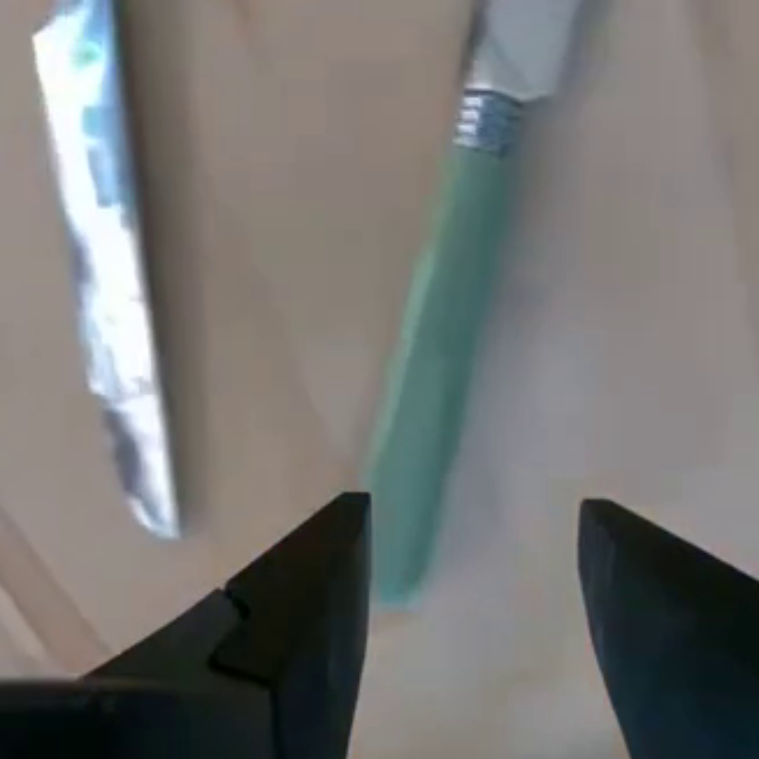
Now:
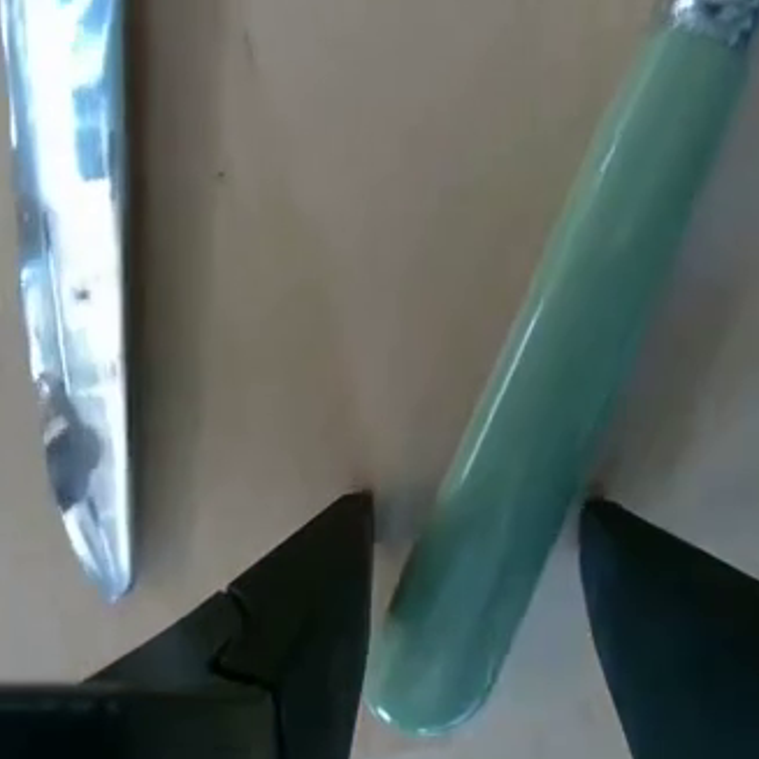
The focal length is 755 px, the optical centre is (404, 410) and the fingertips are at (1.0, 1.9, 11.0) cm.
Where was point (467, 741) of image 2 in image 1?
[428, 621]
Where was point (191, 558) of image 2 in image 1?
[219, 514]
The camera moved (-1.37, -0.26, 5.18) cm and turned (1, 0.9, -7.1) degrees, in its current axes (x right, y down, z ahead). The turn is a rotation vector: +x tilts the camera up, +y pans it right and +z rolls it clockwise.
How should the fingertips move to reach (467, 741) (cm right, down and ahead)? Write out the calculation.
In image 1: (428, 621)
Lens distortion: small
Without the rotation = (428, 621) rotated by (-1, -0.9, 7.1) degrees = (389, 636)
Disparity in y = 636 - 741 = -105 px
Pixels from centre = 636 - 410 = 226 px
Depth = (focal length * move down - pixels from centre * move ahead) / disparity = (755 * (-0.26) - 226 * 5.18) / (-105) = (-196.3 - 1170.68) / (-105) = -1366.98 / (-105) = 13.0 cm
Right of the camera = (x - centre x) * depth / focal length = (467 - 404) * 13.0 / 755 = 1.1 cm
Down from the camera = (y - centre y) * depth / focal length = (741 - 410) * 13.0 / 755 = 5.7 cm
Offset = (right, down, depth) - fingertips = (1.1, 5.7, 13.0) - (1.0, 1.9, 11.0) = (0.1, 3.8, 2.0) cm
Between the fingers? no
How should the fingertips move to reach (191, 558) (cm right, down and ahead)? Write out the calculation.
In image 1: (219, 514)
Lens distortion: small
Without the rotation = (219, 514) rotated by (-1, -0.9, 7.1) degrees = (194, 503)
Disparity in y = 503 - 558 = -55 px
Pixels from centre = 503 - 410 = 93 px
Depth = (focal length * move down - pixels from centre * move ahead) / disparity = (755 * (-0.26) - 93 * 5.18) / (-55) = (-196.3 - 481.74) / (-55) = -678.04 / (-55) = 12.3 cm
Right of the camera = (x - centre x) * depth / focal length = (191 - 404) * 12.3 / 755 = -3.5 cm
Down from the camera = (y - centre y) * depth / focal length = (558 - 410) * 12.3 / 755 = 2.4 cm
Offset = (right, down, depth) - fingertips = (-3.5, 2.4, 12.3) - (1.0, 1.9, 11.0) = (-4.5, 0.5, 1.3) cm
Between the fingers? maybe
